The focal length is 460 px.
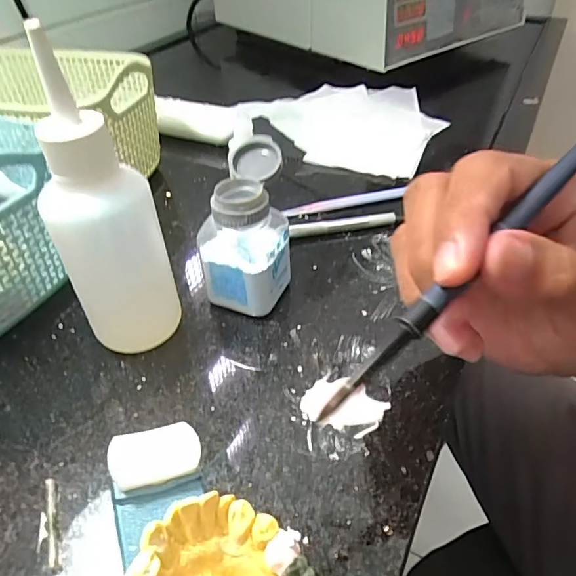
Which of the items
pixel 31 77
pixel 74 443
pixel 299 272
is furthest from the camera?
pixel 31 77

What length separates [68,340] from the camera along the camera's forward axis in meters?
0.252

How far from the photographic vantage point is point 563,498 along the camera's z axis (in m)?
0.451

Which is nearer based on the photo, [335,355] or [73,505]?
[73,505]

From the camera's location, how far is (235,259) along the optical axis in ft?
0.806

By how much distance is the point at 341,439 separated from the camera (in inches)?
8.06

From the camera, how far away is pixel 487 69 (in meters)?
0.707

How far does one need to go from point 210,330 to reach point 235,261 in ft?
0.138

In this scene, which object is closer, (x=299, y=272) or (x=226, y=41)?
(x=299, y=272)

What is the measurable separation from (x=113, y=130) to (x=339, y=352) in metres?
0.214

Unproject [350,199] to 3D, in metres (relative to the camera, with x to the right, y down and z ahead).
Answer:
(0.047, -0.066, 0.345)

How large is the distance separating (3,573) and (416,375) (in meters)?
0.188

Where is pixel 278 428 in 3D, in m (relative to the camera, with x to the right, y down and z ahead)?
(-0.004, 0.064, 0.210)

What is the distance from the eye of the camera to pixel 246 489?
7.47 inches

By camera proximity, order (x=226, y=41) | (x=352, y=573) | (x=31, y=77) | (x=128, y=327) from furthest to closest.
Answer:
(x=226, y=41) > (x=31, y=77) > (x=128, y=327) > (x=352, y=573)

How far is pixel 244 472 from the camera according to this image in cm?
19.5

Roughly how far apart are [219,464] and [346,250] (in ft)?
0.538

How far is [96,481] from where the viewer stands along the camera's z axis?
193mm

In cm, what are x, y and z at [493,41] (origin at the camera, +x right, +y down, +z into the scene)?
(30.6, -36.7, 68.7)

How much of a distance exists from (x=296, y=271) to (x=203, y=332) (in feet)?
0.239

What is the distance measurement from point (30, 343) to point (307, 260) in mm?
167

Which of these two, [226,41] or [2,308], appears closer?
[2,308]

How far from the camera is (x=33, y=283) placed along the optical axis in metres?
0.255
